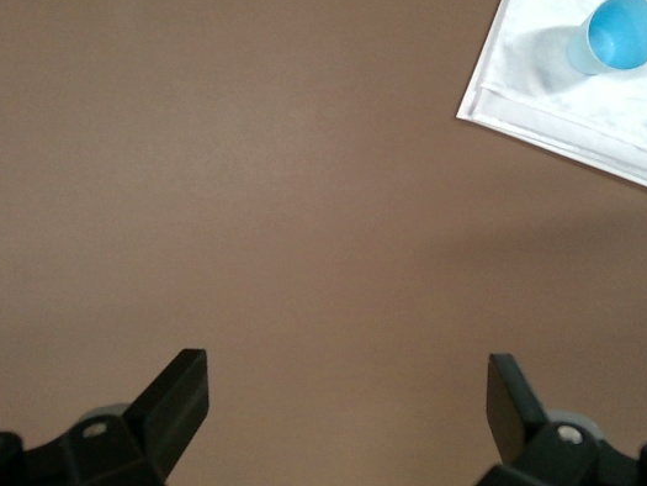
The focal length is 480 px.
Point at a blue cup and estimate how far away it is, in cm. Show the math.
Position in the image: (619, 36)
Endpoints: (592, 14), (641, 64)
Span in pixels = √((641 - 592)² + (64 - 14)²) = 70 px
Physical span ≈ 8.1 cm
Depth = focal length × physical span / span in pixels = 480 × 8.1 / 70 = 55.5 cm
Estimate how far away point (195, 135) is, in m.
0.583
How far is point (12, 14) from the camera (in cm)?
57.6
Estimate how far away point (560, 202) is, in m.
0.576
